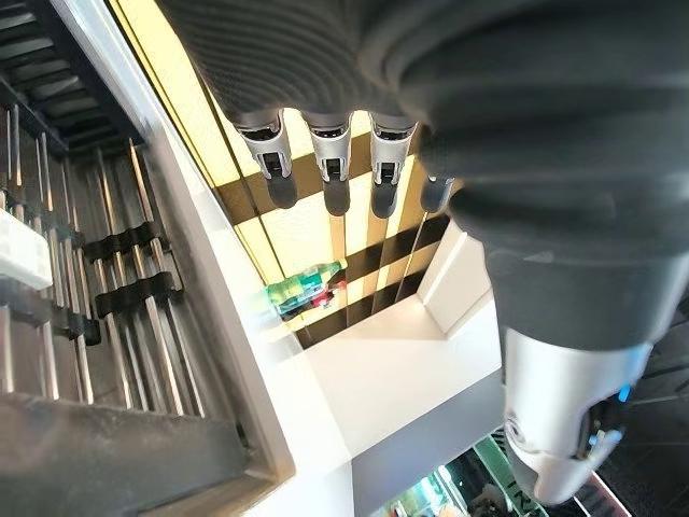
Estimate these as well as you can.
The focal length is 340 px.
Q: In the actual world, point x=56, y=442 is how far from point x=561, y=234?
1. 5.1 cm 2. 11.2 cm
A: 2.
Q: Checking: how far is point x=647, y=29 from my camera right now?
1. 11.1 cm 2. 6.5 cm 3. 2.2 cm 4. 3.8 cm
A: 4.
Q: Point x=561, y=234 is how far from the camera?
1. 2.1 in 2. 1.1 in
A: 1.
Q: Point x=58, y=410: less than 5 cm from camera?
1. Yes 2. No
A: 2.
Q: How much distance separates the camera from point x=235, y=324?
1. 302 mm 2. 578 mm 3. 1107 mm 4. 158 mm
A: 1.
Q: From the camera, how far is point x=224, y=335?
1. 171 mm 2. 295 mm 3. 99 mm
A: 2.
